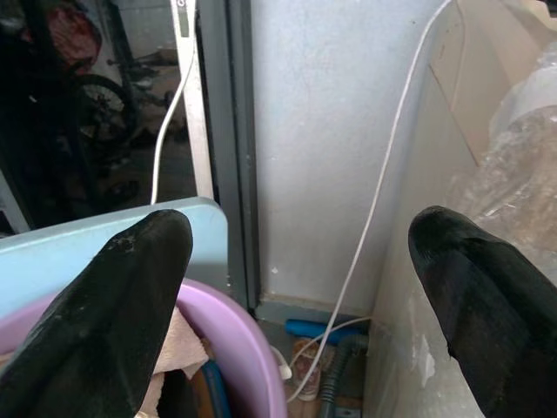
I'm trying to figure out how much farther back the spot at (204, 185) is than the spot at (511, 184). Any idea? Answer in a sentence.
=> It's 799 mm farther away.
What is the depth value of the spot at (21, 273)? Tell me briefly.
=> Roughly 398 mm from the viewpoint.
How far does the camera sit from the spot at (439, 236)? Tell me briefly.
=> 89 mm from the camera.
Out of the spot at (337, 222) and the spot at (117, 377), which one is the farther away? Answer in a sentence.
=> I'd go with the spot at (337, 222).
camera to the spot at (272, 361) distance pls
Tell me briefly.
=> 334 mm.
